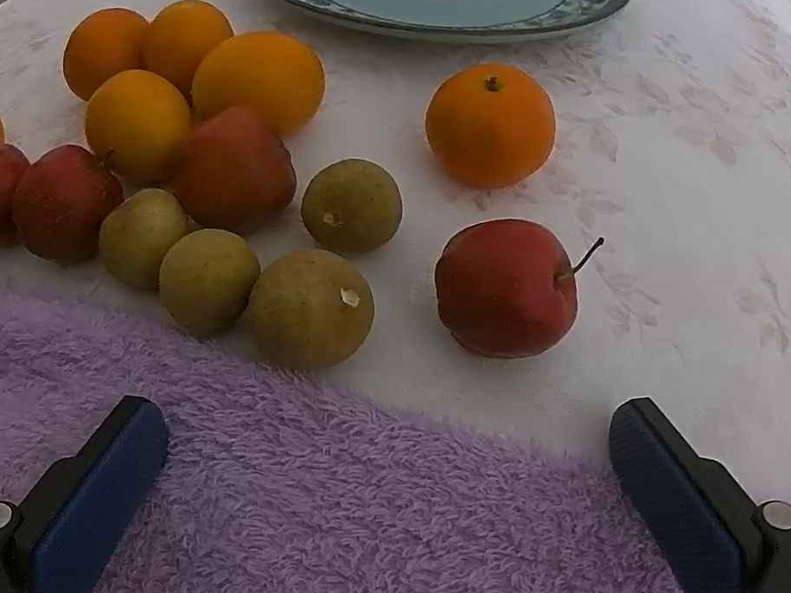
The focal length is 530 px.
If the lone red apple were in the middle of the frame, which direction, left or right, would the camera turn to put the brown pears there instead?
Left
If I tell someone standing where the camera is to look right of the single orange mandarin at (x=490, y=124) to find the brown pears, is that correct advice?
No
